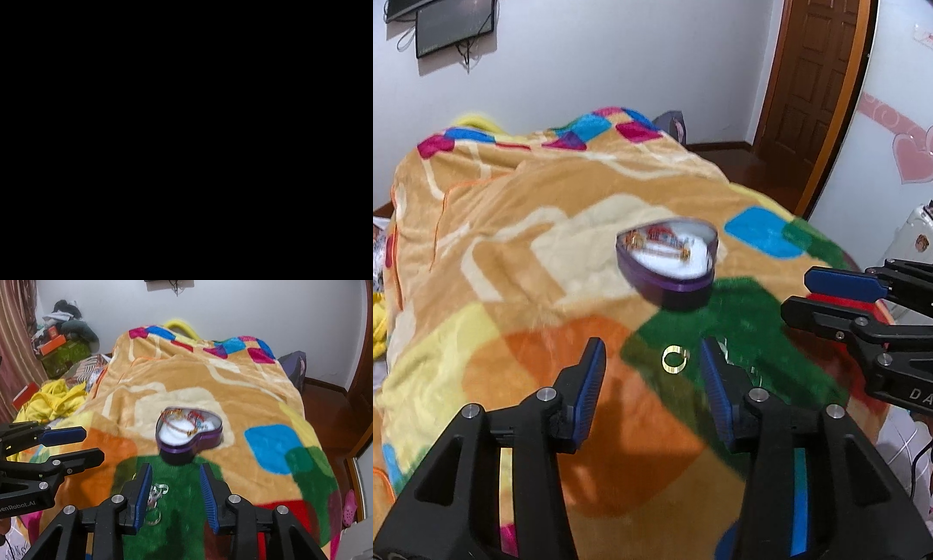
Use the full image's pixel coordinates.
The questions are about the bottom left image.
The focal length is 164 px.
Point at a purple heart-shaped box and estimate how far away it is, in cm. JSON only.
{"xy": [189, 430], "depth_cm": 24.4}
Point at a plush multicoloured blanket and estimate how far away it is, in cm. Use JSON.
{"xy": [231, 380], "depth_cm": 35.6}
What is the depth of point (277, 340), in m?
1.12
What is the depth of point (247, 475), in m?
0.19
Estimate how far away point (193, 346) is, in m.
0.69
